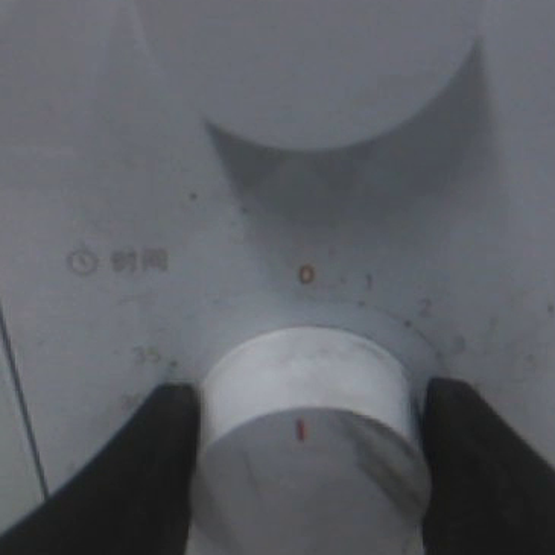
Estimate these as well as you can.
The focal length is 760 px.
Q: What's the planar correction from the current tool axis to the larger power dial at (312, 11) (cm)? Roughly is fine. Positive means right and down.
A: [0, -7]
Q: Where along the depth axis is the timer knob at (304, 437), counting from the camera (cm)? Roughly is fine.
A: 11
